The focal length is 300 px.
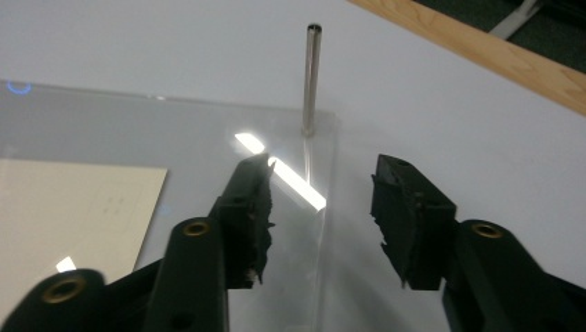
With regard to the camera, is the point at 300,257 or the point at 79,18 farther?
the point at 79,18

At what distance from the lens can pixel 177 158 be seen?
0.173 metres

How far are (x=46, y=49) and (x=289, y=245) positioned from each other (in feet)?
0.791

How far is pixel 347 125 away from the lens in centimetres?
18.4

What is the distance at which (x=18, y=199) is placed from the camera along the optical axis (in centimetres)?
16.0

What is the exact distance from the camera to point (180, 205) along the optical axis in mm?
157

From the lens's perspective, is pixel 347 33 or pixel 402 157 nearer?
pixel 402 157

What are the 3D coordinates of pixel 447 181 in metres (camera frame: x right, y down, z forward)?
(0.084, 0.009, 0.163)

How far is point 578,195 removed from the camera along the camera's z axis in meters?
0.157

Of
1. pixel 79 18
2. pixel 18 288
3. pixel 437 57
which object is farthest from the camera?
pixel 79 18

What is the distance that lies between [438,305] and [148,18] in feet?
0.933

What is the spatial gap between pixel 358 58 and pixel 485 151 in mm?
104

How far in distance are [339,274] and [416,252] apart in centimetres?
7.0

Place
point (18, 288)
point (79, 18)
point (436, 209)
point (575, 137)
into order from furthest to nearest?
point (79, 18) > point (575, 137) > point (18, 288) > point (436, 209)

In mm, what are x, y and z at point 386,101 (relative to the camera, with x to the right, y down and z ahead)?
(61, -41, 194)

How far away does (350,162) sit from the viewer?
170 millimetres

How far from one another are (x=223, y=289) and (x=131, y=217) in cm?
12.2

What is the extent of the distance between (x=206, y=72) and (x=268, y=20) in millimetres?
74

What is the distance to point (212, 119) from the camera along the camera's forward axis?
0.188 meters

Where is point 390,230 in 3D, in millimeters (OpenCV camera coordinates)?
(29, 19, 88)

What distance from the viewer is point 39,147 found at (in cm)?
17.8

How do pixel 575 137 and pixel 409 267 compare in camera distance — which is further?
pixel 575 137

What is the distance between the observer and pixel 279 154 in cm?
17.4
